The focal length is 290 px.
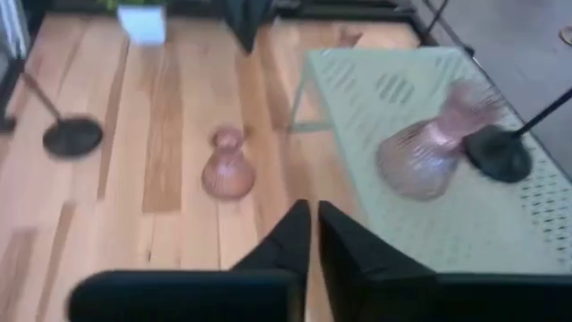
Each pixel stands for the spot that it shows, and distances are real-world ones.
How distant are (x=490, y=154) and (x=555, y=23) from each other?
11.063 feet

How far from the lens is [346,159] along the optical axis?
0.860 feet

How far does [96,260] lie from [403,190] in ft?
1.045

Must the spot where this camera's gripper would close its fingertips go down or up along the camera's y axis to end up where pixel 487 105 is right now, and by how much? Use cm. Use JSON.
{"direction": "up", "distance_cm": 5.6}

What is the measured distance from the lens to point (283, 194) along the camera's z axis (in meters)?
0.383

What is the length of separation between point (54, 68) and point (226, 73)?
0.258m

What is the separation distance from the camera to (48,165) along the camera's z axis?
358 millimetres

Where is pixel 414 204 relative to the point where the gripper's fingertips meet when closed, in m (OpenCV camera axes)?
(0.097, 0.016, 0.135)

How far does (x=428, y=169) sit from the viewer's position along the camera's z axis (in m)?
0.234

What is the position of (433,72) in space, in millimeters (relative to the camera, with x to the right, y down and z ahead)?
(174, -107, 345)

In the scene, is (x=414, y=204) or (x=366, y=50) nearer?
(x=414, y=204)

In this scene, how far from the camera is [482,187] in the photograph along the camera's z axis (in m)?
0.264

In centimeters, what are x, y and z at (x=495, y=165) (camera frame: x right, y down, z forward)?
(19.2, 0.2, 26.6)

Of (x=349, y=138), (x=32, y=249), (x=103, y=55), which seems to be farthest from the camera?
(x=103, y=55)

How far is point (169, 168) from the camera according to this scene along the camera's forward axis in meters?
0.379

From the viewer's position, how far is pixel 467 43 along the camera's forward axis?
2.218 metres

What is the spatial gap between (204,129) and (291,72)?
0.191 m

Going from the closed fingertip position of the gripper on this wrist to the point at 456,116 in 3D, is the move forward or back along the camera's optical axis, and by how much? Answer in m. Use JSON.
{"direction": "forward", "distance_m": 0.088}

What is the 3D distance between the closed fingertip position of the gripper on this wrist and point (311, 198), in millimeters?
280

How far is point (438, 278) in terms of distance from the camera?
1.41 inches

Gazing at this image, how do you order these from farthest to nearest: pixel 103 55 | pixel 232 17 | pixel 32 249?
pixel 103 55 → pixel 232 17 → pixel 32 249

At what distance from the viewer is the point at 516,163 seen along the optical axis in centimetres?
26.9

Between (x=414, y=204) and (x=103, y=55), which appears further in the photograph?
(x=103, y=55)

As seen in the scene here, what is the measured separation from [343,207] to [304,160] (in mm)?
86

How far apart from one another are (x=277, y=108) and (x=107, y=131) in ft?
0.798

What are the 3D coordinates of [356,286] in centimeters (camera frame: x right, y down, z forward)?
(1.5, 2.7, 6.4)

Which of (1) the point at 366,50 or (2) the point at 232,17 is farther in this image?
(2) the point at 232,17
